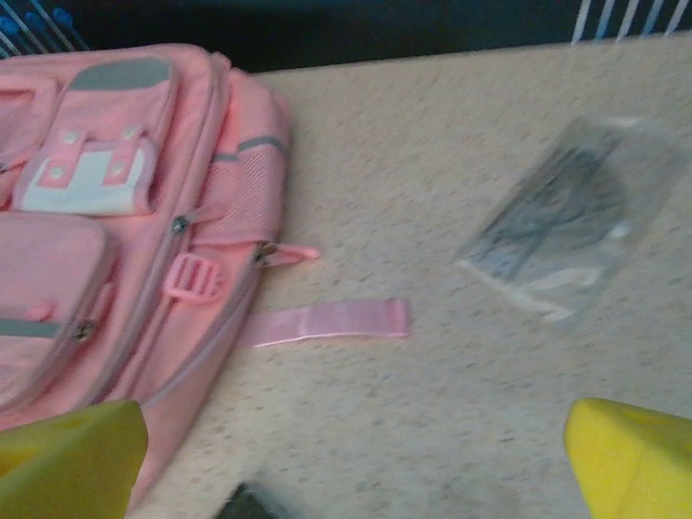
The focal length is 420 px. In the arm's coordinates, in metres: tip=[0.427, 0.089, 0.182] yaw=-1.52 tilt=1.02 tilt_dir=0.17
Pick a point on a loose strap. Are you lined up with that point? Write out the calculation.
Loose strap: pixel (330, 322)
Spot straight below the gripper: (412, 481)
Error right in the picture ≈ -0.048 m
Error up in the picture ≈ 0.099 m
Picture right, in the arm's axes = (cos(yaw), sin(yaw)) = (cos(-1.52), sin(-1.52)) = (0.051, -0.999)
Picture up, in the arm's axes = (-sin(yaw), cos(yaw)) = (0.999, 0.051)
Move = error right * picture right + error up * picture up = -0.048 * (0.051, -0.999) + 0.099 * (0.999, 0.051) = (0.096, 0.053) m
Target = tip + move = (0.427, 0.089) + (0.096, 0.053) = (0.523, 0.142) m
Length of the move = sqrt(0.096^2 + 0.053^2) = 0.110 m
Lined up (within 0.02 m)? 0.110 >= 0.02, so no
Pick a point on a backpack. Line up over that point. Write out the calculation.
Backpack: pixel (119, 216)
Spot straight below the gripper: (412, 481)
Error right in the picture ≈ -0.197 m
Error up in the picture ≈ 0.174 m
Picture right, in the arm's axes = (cos(yaw), sin(yaw)) = (cos(-1.52), sin(-1.52)) = (0.051, -0.999)
Picture up, in the arm's axes = (-sin(yaw), cos(yaw)) = (0.999, 0.051)
Move = error right * picture right + error up * picture up = -0.197 * (0.051, -0.999) + 0.174 * (0.999, 0.051) = (0.164, 0.206) m
Target = tip + move = (0.427, 0.089) + (0.164, 0.206) = (0.591, 0.295) m
Length of the move = sqrt(0.164^2 + 0.206^2) = 0.263 m
Lined up before moving (within 0.02 m)? 0.263 >= 0.02, so no
